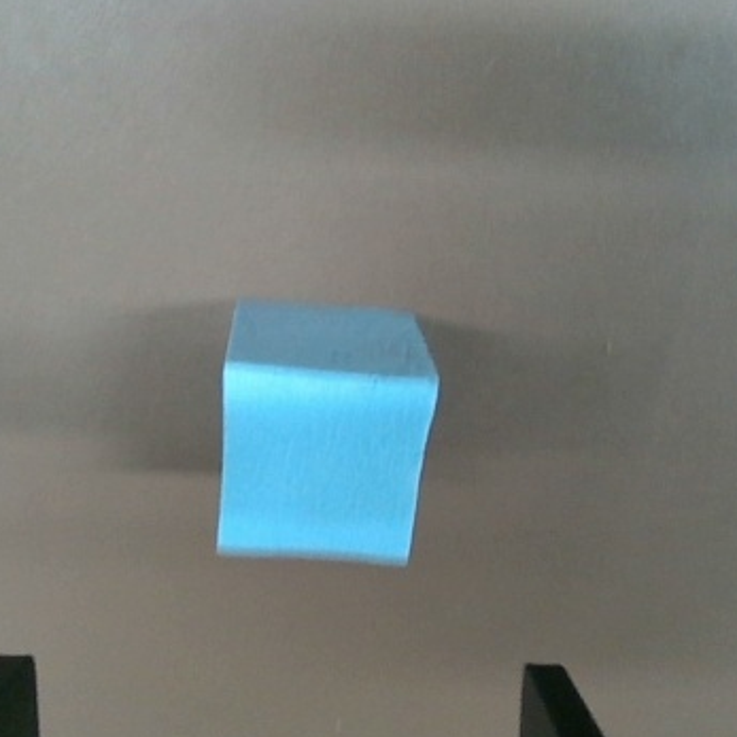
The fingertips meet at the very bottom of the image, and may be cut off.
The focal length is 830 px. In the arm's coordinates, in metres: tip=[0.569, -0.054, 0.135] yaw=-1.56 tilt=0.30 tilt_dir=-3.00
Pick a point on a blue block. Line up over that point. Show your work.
Blue block: pixel (328, 385)
Spot straight below the gripper: (284, 514)
Offset right in the picture: about 0.013 m
Offset up in the picture: about 0.040 m
Picture right, in the arm's axes = (cos(yaw), sin(yaw)) = (cos(-1.56), sin(-1.56)) = (0.011, -1.000)
Picture up, in the arm's axes = (-sin(yaw), cos(yaw)) = (1.000, 0.011)
Move = offset right * picture right + offset up * picture up = 0.013 * (0.011, -1.000) + 0.040 * (1.000, 0.011) = (0.040, -0.013) m
New position = tip + move = (0.569, -0.054) + (0.040, -0.013) = (0.609, -0.067) m
Distance to move = sqrt(0.040^2 + (-0.013)^2) = 0.042 m
Lined up before moving (within 0.02 m)? 0.042 >= 0.02, so no
